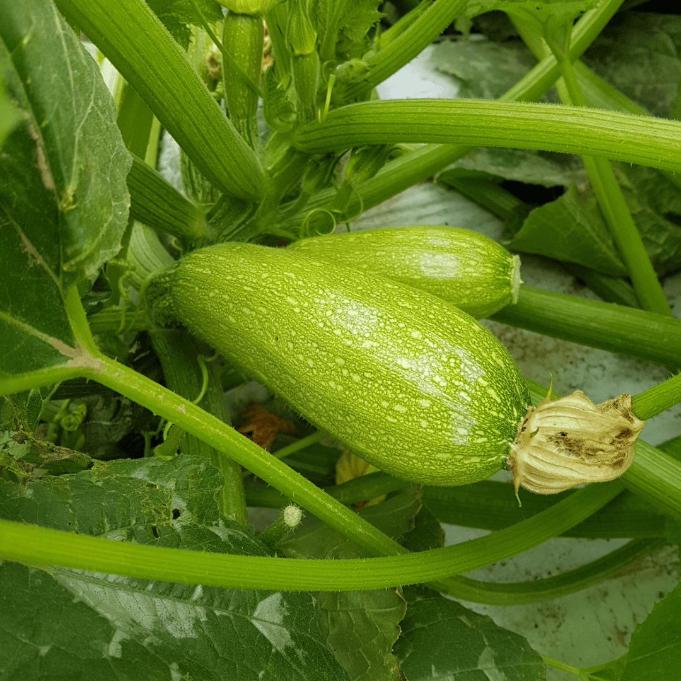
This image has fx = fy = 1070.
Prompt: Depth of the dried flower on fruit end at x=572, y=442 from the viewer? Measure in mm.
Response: 453 millimetres

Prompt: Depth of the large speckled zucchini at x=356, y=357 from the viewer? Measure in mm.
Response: 468 millimetres

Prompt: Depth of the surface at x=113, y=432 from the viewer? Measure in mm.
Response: 607 millimetres

